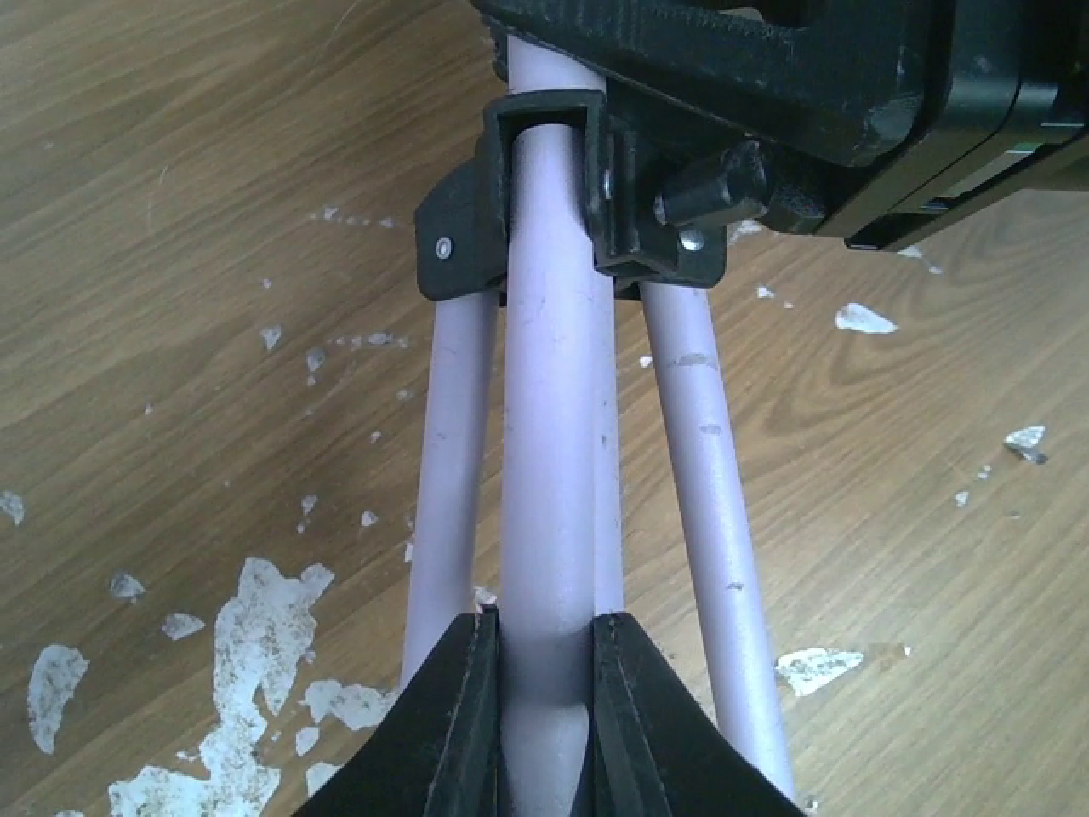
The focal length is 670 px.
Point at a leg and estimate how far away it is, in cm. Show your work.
Position in the image: (678, 314)
Opposite edges: (688, 545), (750, 534)
Size in the image = sqrt((750 - 688)^2 + (545 - 534)^2) = 63 px
True size ≈ 1.2 cm
Depth = focal length * true size / size in the image = 670 * 1.2 / 63 = 12.8 cm
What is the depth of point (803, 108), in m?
0.10
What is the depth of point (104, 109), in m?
0.21
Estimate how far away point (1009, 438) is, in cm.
23.0
